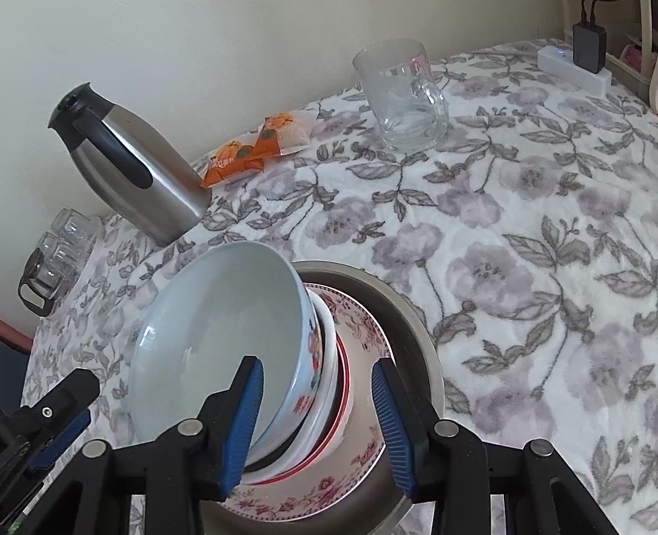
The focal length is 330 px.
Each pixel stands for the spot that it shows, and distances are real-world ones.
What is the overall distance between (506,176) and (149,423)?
355 millimetres

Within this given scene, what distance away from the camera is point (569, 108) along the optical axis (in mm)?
301

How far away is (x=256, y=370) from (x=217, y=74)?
55.0cm

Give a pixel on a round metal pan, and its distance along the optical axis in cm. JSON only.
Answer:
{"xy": [414, 323], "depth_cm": 20.3}

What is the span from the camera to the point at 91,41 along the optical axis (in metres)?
0.36

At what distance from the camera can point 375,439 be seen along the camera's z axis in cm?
18.2

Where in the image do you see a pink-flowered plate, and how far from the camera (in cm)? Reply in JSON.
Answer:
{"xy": [360, 329], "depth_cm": 23.2}

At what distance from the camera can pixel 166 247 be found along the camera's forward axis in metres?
0.45

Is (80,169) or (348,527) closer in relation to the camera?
(348,527)

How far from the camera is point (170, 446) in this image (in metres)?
0.06

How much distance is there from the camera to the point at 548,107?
1.036 ft

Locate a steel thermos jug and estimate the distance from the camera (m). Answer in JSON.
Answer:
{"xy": [134, 167], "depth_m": 0.321}

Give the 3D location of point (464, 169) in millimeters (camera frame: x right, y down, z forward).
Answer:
(141, -102, 314)

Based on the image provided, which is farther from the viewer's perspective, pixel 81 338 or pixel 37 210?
pixel 37 210

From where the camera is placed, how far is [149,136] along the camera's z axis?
1.242 ft

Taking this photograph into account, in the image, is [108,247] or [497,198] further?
[108,247]

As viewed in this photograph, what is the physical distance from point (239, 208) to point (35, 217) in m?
0.71

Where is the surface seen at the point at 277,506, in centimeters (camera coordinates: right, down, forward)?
(-3.2, 15.7, 17.4)

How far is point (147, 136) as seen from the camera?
37.2cm

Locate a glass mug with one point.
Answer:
(404, 97)

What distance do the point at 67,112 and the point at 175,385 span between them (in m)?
0.37
